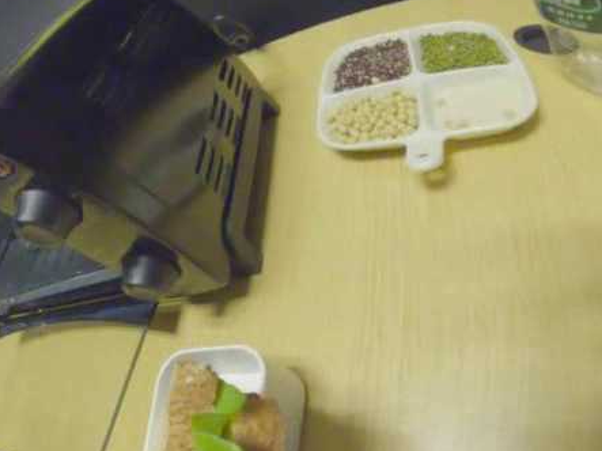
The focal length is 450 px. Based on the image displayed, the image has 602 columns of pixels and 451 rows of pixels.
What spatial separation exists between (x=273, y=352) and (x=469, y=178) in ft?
0.555

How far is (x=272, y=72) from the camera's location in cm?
44.1

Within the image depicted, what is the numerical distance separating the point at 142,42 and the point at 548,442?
0.328 metres

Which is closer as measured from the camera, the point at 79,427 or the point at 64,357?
the point at 79,427

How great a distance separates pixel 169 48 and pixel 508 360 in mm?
289

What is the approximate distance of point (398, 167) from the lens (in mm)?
285

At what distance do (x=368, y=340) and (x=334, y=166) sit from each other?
0.488 ft

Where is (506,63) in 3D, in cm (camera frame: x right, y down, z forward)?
(15.5, -14.1, 27.0)

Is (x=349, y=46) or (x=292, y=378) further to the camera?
(x=349, y=46)

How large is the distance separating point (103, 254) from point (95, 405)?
16.6 cm

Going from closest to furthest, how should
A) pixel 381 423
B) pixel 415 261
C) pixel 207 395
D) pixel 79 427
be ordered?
pixel 207 395 < pixel 381 423 < pixel 415 261 < pixel 79 427

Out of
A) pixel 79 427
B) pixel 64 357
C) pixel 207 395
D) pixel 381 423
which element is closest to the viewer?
pixel 207 395

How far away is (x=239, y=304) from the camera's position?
0.923 feet

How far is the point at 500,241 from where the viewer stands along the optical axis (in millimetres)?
220

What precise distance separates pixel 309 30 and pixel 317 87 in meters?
0.134

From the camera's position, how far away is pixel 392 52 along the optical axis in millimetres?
330

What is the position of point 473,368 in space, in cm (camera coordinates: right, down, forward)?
(8.5, 6.9, 18.5)

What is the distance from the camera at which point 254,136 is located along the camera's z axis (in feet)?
1.088

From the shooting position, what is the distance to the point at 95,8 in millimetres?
223

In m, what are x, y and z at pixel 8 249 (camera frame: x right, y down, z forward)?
(-0.330, 0.016, 0.421)

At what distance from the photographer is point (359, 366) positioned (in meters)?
0.215

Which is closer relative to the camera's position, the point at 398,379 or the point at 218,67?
the point at 398,379

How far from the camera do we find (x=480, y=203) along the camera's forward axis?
240 millimetres
